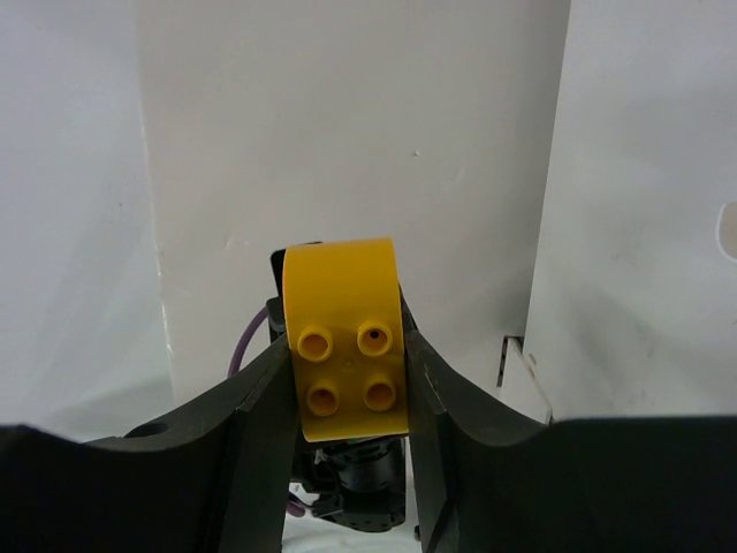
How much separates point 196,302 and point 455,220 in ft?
1.343

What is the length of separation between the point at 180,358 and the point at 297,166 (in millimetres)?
365

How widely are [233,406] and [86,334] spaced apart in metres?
0.796

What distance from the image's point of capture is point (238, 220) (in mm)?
654

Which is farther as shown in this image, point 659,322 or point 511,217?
point 511,217

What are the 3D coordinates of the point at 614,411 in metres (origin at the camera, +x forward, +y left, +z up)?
(0.381, -0.206, -0.112)

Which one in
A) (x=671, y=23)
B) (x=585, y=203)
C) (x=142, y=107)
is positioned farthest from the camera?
(x=142, y=107)

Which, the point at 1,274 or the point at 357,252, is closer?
the point at 357,252

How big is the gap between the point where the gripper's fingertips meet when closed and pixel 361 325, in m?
0.027

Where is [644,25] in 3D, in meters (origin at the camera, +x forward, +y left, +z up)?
(0.355, -0.216, 0.200)

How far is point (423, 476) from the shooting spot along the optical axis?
94mm

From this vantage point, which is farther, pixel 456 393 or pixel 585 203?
pixel 585 203

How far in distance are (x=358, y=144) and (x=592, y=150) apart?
1.002ft

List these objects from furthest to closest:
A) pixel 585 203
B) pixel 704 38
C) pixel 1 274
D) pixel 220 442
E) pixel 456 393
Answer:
pixel 1 274
pixel 585 203
pixel 704 38
pixel 456 393
pixel 220 442

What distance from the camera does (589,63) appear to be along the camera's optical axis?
1.493ft

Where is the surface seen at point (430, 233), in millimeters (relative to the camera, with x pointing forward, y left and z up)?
(671, -87, 68)

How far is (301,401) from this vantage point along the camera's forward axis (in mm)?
124

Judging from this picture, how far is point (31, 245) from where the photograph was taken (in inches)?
27.36

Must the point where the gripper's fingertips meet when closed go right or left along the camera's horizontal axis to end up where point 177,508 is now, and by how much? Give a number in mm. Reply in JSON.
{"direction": "left", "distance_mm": 19}

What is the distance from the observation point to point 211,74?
0.602m

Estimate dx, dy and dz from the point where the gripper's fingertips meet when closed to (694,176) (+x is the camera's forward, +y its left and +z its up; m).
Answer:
(0.140, -0.213, 0.085)

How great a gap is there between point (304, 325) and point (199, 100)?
589 millimetres

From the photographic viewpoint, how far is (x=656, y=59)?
336mm

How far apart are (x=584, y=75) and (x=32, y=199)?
2.490ft

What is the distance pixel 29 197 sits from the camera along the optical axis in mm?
670

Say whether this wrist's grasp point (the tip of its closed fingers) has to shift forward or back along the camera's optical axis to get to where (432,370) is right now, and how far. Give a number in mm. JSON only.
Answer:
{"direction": "back", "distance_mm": 44}

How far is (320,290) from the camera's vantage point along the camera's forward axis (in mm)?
123
